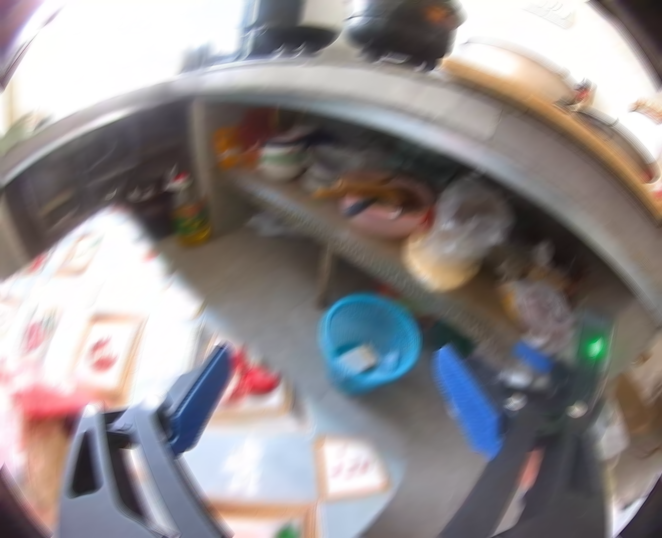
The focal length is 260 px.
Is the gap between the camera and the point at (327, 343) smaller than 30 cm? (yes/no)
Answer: no
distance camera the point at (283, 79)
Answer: 38.1 cm
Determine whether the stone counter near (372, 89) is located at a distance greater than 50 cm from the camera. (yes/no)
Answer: no
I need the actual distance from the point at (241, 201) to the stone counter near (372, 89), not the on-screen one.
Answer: 94.9 cm
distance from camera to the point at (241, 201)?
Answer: 111.3 cm
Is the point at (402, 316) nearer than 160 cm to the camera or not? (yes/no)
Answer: yes
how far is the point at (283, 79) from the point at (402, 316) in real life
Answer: 64.0 cm
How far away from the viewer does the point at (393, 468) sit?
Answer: 20.1 cm
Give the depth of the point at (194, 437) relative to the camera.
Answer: 6.6 cm
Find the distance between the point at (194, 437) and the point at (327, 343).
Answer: 52.6 cm
